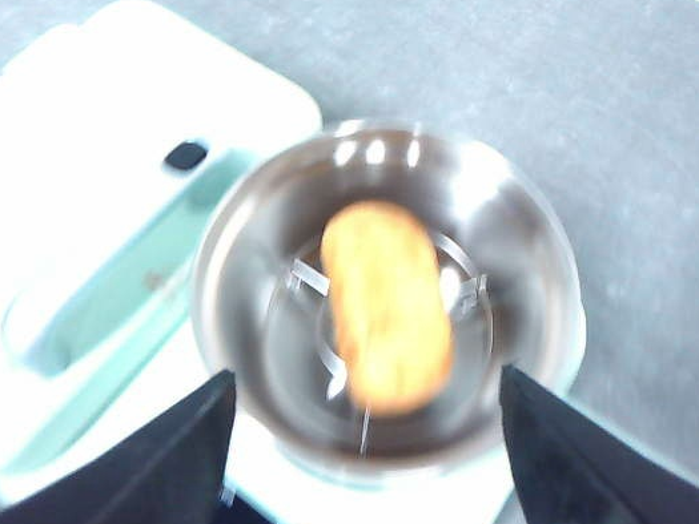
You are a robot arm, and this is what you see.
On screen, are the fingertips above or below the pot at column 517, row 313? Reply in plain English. In the photo, the fingertips are below the pot at column 517, row 313.
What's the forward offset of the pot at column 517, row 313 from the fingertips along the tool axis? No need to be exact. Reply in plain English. The forward distance from the fingertips along the tool axis to the pot at column 517, row 313 is 5 inches.
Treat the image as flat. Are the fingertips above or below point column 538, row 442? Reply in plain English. In the image, the fingertips are above point column 538, row 442.
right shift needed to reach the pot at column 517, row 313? Yes
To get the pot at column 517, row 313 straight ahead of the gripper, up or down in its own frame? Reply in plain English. In the gripper's own frame, the vertical direction toward the pot at column 517, row 313 is down.
